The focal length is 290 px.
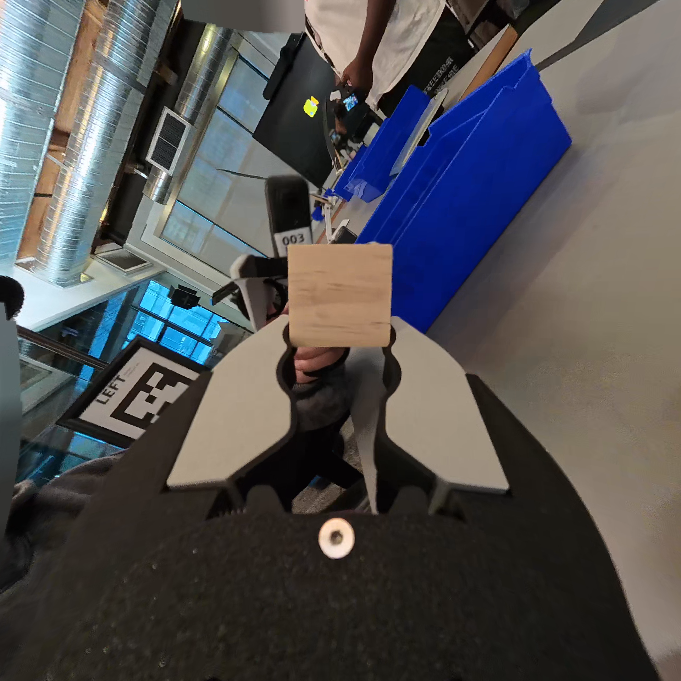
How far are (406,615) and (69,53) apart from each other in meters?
3.430

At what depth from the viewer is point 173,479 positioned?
0.062 meters

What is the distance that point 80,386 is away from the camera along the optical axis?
11.342 feet

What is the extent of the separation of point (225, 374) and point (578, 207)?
1.077 ft

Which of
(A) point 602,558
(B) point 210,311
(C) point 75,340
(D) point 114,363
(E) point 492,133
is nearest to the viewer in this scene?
(A) point 602,558

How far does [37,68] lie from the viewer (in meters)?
1.883

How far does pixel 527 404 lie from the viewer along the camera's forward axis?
20.7 centimetres

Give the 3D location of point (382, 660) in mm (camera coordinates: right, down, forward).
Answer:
(6, 42, 38)

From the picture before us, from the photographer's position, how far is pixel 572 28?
1.419 feet

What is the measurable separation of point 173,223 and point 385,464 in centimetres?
582.1

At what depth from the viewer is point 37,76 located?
1.905m

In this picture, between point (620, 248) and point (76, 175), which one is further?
point (76, 175)

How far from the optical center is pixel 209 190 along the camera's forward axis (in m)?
4.614

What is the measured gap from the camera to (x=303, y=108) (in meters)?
3.284

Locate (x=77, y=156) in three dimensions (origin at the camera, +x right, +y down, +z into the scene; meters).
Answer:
(-2.397, -1.681, 2.607)

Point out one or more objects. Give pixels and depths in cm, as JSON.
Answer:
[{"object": "cube", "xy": [339, 294], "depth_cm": 10.5}, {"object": "table", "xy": [552, 368], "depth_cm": 20.5}, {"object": "white shirt", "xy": [402, 47], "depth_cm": 93.9}]

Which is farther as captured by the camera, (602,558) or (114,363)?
(114,363)

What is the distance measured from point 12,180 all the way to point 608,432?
11.474 feet
